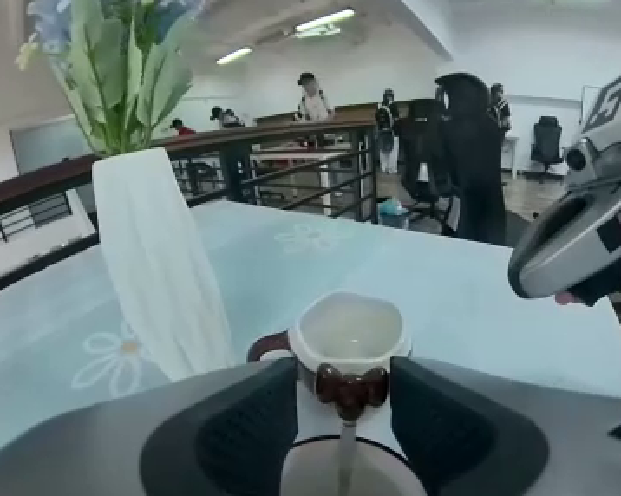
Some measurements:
In this image, the depth of the spot at (155, 70) is roughly 0.13 metres.
The spot at (262, 6) appears at a camera distance of 3.59 metres.
The camera depth at the spot at (375, 11) is 3.51 metres.
In this image, the depth of the spot at (129, 144) is roughly 0.14 metres.
From the viewpoint of this photo, the spot at (217, 80) is 4.83 metres away.
Straight-line distance, the spot at (217, 80) to the spot at (262, 6): 1.80 metres.
From the camera's viewpoint, the closer of the spot at (533, 30) and the spot at (491, 177) is the spot at (491, 177).
